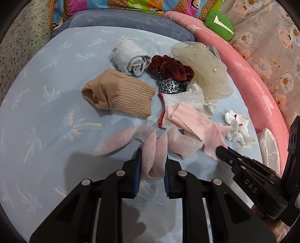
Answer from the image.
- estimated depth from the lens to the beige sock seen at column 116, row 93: 4.6 in
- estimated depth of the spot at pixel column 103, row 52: 7.6 in
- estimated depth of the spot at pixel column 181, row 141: 5.2 in
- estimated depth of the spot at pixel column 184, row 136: 5.2 in
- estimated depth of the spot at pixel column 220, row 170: 5.9 in
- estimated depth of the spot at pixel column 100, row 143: 4.8 in
